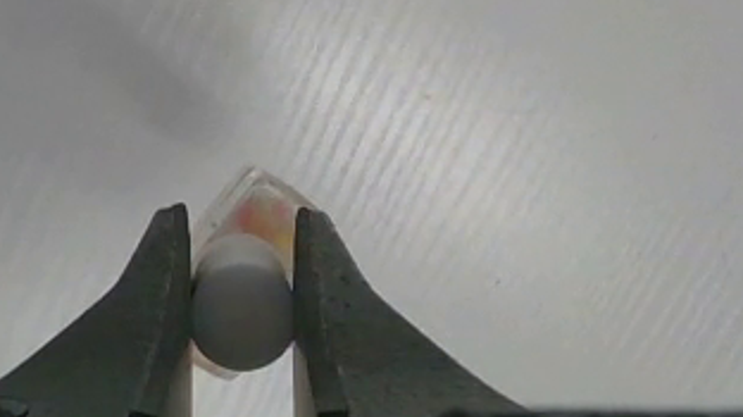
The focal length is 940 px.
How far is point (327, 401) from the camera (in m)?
0.078
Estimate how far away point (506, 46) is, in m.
0.245
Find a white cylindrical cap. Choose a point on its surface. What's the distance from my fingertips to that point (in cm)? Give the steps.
Where the fingertips would meet: at (249, 232), depth ≈ 14.9 cm
White cylindrical cap: at (241, 294), depth ≈ 12.2 cm
Forward = object depth − fingertip depth = 12.2 − 14.9 = -2.7 cm
Right of the fingertips ≈ -0.1 cm
Down from the fingertips ≈ 0.5 cm
Straight-line distance = √(forward² + right² + down²) = √((-2.7)² + (-0.1)² + 0.5²) = 2.7 cm
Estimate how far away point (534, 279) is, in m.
0.259
